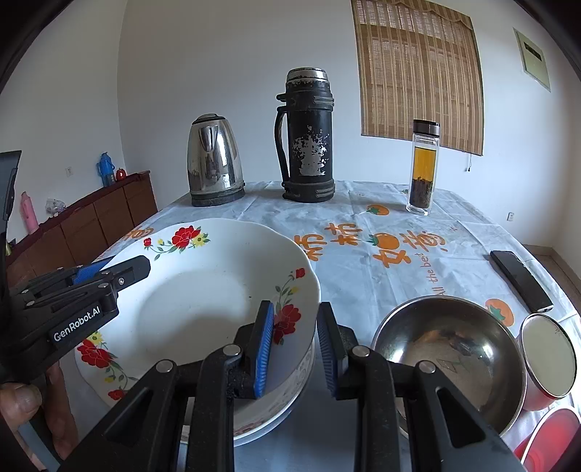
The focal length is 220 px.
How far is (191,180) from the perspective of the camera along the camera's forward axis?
1.802ft

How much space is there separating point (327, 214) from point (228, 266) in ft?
1.025

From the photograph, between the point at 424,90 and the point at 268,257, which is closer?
the point at 268,257

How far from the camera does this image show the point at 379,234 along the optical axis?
0.372 m

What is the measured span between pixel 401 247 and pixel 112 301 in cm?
36.6

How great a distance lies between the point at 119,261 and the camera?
147 mm

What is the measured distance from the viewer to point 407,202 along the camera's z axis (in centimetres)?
48.6

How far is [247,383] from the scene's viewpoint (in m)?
0.065

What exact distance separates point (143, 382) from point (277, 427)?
0.118 m

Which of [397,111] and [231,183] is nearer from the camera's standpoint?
[231,183]

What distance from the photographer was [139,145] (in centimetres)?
181.8

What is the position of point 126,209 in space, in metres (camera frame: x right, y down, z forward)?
(-1.635, -0.400, 1.722)

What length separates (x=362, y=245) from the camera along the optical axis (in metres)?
0.340

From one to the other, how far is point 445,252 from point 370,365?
338 mm

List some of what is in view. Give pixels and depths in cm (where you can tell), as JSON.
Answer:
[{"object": "red container", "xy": [552, 439]}, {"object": "steel bowl", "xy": [450, 359], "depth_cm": 12.2}, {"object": "metal cup", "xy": [548, 363]}, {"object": "black phone", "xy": [521, 285]}]

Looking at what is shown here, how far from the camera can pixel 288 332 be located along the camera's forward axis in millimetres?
114

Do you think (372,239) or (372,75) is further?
(372,75)

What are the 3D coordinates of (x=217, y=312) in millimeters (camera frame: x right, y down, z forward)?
(-55, 46, 153)
